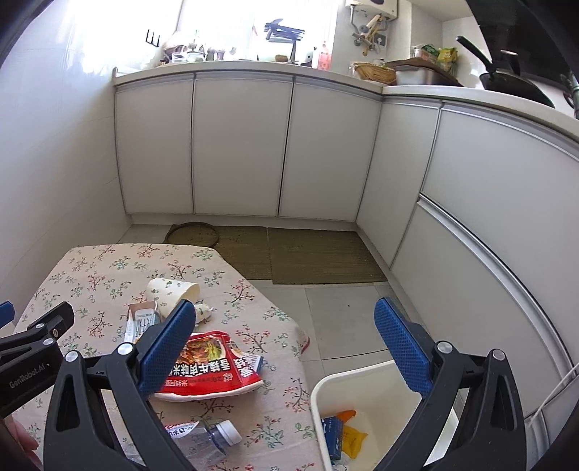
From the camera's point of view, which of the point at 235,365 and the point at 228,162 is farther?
the point at 228,162

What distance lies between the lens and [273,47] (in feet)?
2.910

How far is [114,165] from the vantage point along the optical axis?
2.506 ft

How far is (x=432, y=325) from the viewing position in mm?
525

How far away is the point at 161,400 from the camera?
8.01 inches

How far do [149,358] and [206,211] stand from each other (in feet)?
3.270

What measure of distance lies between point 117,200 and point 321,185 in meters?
0.976

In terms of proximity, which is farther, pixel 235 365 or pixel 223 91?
pixel 223 91

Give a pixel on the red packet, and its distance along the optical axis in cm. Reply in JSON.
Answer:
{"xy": [210, 366], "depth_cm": 21.8}

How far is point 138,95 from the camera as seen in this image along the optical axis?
64.0 cm

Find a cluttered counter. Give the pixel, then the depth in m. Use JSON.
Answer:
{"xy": [253, 65], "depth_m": 0.653}

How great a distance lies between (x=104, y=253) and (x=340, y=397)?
591 millimetres

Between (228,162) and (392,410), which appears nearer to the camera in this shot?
(392,410)

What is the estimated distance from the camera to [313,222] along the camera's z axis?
110.0 cm

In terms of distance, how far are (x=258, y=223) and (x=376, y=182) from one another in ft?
1.913

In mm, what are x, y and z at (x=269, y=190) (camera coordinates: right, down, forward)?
(-68, -218, 969)

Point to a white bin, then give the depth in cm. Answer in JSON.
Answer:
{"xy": [365, 395], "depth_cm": 33.7}

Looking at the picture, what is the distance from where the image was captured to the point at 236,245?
96.6cm

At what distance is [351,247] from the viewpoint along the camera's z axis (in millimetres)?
1045

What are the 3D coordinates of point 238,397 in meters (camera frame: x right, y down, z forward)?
(-0.061, 0.205, 0.235)
